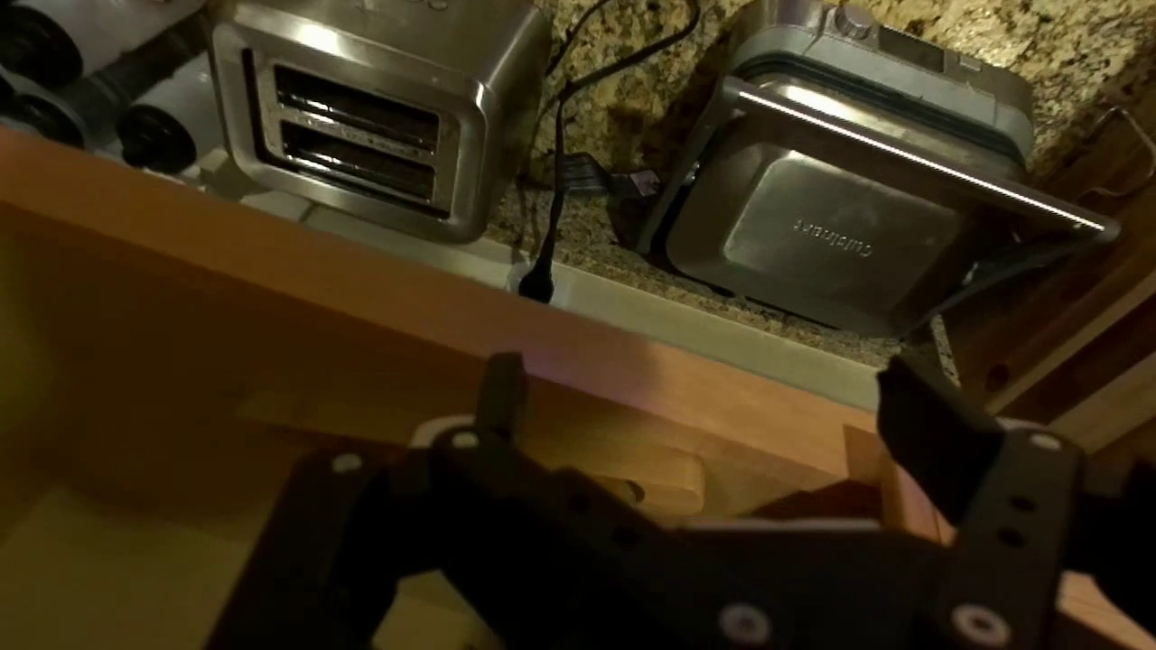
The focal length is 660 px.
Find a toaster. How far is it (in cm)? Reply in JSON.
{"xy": [849, 210], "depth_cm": 60.1}
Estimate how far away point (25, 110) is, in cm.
58.9
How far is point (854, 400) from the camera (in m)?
0.759
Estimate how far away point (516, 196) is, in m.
0.801
